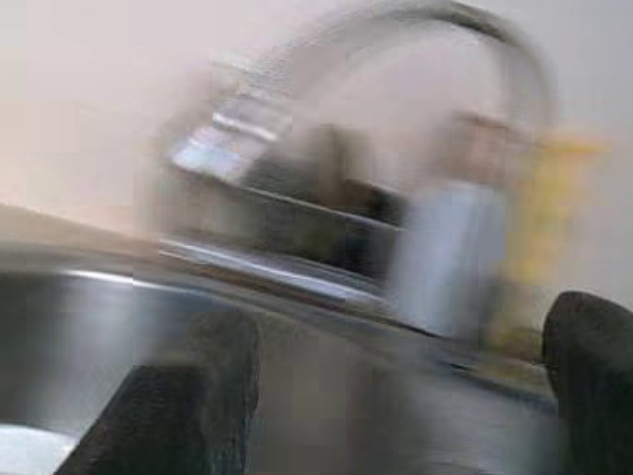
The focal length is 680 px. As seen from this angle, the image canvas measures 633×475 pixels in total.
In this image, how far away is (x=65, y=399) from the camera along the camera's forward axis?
50.9 centimetres

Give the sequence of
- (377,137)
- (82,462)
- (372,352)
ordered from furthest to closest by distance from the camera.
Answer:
1. (377,137)
2. (372,352)
3. (82,462)

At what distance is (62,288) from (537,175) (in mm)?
387

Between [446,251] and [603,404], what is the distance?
47.8 cm

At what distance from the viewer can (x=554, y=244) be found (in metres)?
0.56

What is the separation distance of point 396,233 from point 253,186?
124mm

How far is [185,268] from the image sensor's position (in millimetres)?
571

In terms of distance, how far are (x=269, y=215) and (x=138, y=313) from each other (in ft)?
0.44

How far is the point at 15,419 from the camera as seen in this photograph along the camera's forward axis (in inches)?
19.28

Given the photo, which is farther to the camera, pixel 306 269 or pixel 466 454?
pixel 306 269

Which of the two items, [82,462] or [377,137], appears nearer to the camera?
[82,462]

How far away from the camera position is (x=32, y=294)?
0.50 meters

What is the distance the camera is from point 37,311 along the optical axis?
1.654ft

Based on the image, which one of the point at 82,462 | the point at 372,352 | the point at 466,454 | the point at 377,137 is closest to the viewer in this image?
the point at 82,462

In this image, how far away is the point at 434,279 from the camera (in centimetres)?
55.4

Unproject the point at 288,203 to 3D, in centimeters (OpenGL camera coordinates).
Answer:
(-2.3, 2.8, -56.1)

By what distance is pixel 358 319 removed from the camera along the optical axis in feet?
1.81

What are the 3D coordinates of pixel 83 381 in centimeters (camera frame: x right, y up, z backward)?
(-17.7, -11.0, -51.7)

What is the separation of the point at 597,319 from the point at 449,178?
1.593ft

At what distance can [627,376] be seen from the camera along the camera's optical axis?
7.2 centimetres

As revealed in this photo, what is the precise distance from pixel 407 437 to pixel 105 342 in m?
0.25

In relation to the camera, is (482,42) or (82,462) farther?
(482,42)

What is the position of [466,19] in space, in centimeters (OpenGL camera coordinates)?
(9.9, 14.4, -45.1)
